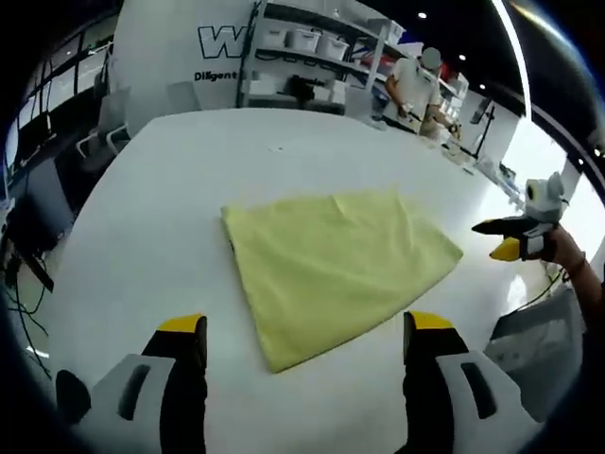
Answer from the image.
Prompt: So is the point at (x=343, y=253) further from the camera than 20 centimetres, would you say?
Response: Yes.

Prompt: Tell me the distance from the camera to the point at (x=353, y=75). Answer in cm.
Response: The camera is 237.0 centimetres from the point at (x=353, y=75).

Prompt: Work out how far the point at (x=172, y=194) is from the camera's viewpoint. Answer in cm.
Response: About 28.0 centimetres.

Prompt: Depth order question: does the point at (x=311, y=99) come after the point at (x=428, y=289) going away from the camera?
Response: Yes.

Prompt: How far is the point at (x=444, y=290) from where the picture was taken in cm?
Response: That's 23.5 centimetres.

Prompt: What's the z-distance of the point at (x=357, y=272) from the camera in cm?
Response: I'd estimate 23.8 centimetres.

